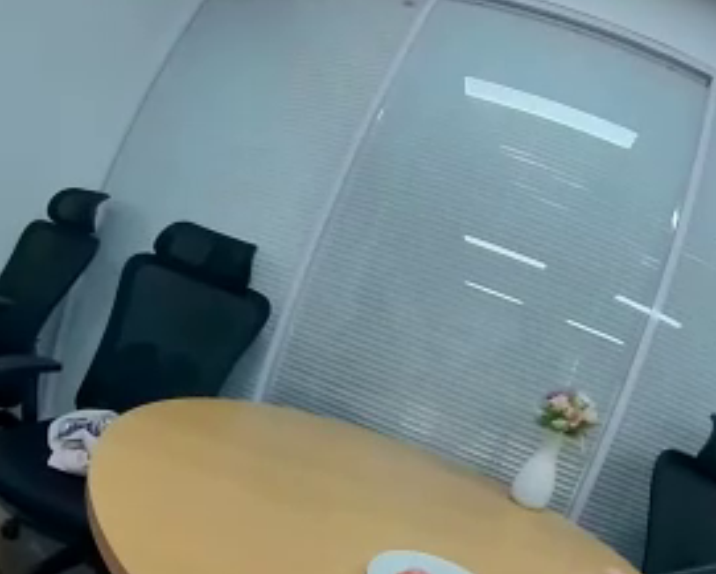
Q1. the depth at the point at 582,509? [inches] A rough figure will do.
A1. approximately 36 inches

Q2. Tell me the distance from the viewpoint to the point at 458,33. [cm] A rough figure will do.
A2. approximately 135 centimetres

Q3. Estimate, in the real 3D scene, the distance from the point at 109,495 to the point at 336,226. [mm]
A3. approximately 1061 millimetres

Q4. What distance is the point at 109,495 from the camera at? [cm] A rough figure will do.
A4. approximately 33 centimetres

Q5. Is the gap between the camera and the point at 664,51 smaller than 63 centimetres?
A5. no

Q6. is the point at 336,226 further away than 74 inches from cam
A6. no

